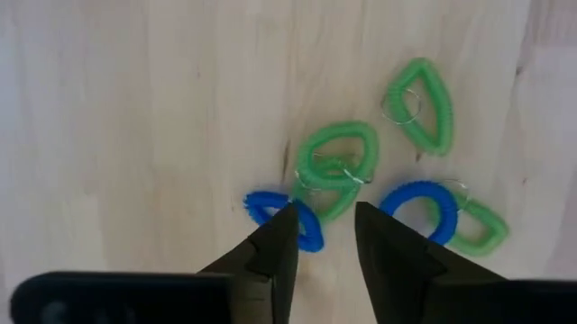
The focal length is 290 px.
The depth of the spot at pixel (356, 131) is 7.3 inches.
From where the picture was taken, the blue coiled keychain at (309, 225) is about 7.5 inches away.
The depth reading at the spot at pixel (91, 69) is 7.9 inches.
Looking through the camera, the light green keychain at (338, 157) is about 7.5 inches away.
